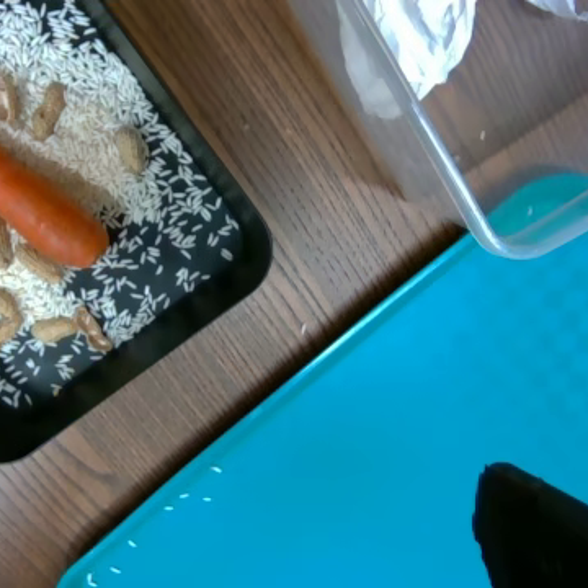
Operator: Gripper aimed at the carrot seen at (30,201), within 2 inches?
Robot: no
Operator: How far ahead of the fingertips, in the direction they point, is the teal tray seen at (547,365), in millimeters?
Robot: approx. 190 millimeters
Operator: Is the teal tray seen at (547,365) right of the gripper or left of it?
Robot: right
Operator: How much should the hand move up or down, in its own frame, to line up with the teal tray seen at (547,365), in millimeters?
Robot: 101 millimeters down
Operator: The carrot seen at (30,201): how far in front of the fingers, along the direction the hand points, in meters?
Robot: approx. 0.169 meters
